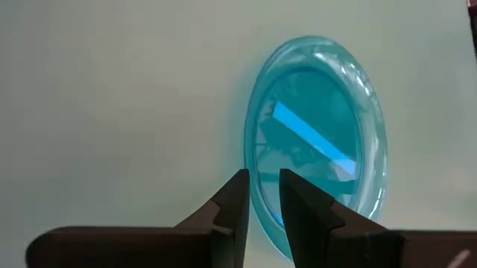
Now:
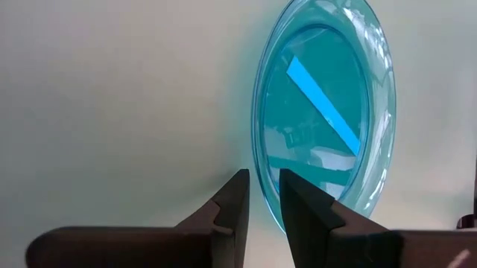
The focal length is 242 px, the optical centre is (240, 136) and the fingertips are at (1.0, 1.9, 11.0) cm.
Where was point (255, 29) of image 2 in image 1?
[244, 74]
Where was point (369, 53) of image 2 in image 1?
[350, 85]
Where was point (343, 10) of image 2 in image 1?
[315, 54]
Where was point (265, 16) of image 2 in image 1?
[253, 63]
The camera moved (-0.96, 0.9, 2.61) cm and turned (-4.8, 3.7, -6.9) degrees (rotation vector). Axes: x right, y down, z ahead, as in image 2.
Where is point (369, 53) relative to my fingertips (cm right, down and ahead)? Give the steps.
In image 1: (350, 85)
Lens distortion: small
With the camera's turn undone = (350, 85) rotated by (4.8, -3.7, 6.9) degrees = (340, 78)
Shift in x = 340 - 369 = -29 px
Pixels from centre = 340 - 240 = 100 px
Depth = (focal length * move right - pixels from centre * move ahead) / shift = (242 * (-0.96) - 100 * 2.61) / (-29) = (-232.32 - 261) / (-29) = -493.32 / (-29) = 17.0 cm
Right of the camera = (x - centre x) * depth / focal length = (369 - 240) * 17.0 / 242 = 9.1 cm
Down from the camera = (y - centre y) * depth / focal length = (53 - 136) * 17.0 / 242 = -5.8 cm
From the fingertips = (right, down, depth) - fingertips = (9.1, -5.8, 17.0) - (1.0, 1.9, 11.0) = (8.1, -7.7, 6.0) cm
Between the fingers? no
